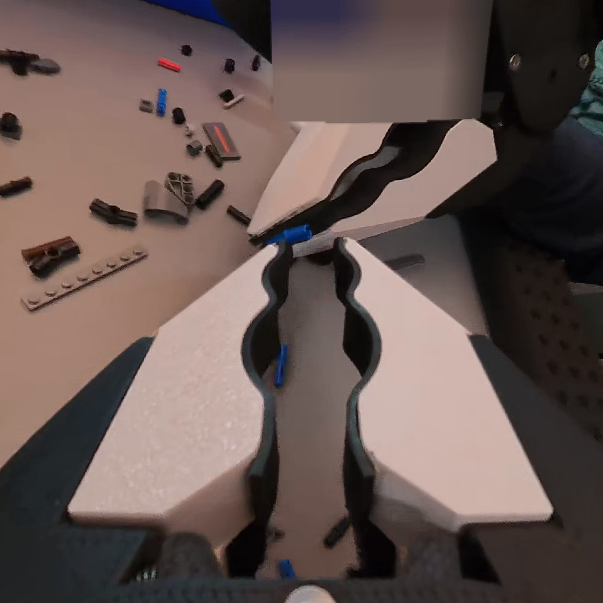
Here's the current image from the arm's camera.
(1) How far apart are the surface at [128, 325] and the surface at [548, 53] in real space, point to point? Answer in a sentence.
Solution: Measured in 3D, the distance from the surface at [128, 325] to the surface at [548, 53] is 21.8 cm.
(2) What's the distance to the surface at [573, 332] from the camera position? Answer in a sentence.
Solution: The picture puts the surface at [573, 332] at a depth of 36.3 cm.
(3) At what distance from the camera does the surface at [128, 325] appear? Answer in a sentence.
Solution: The camera is separated from the surface at [128, 325] by 23.6 cm.
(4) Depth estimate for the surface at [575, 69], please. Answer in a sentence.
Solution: The surface at [575, 69] has a depth from the camera of 18.4 cm.
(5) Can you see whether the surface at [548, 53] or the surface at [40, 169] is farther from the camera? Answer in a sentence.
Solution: For the surface at [548, 53] versus the surface at [40, 169], the deeper object is the surface at [40, 169].
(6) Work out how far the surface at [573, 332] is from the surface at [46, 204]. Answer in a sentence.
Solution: The straight-line distance between the surface at [573, 332] and the surface at [46, 204] is 37.4 cm.
